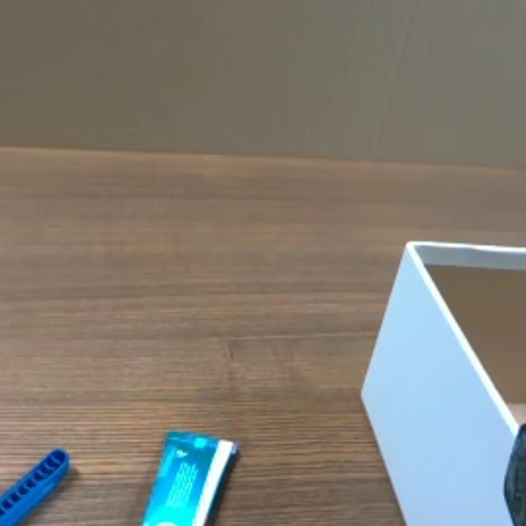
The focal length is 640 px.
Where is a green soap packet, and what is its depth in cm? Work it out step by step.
Pixel: (197, 456)
Opposite edges: (149, 502), (208, 519)
Size in the image = √((208 − 149)² + (519 − 502)²) = 61 px
Actual size ≈ 2.6 cm
Depth = focal length × actual size / size in the image = 640 × 2.6 / 61 = 27.3 cm
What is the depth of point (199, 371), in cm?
36.0
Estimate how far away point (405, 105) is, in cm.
61.9
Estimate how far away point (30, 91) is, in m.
0.575
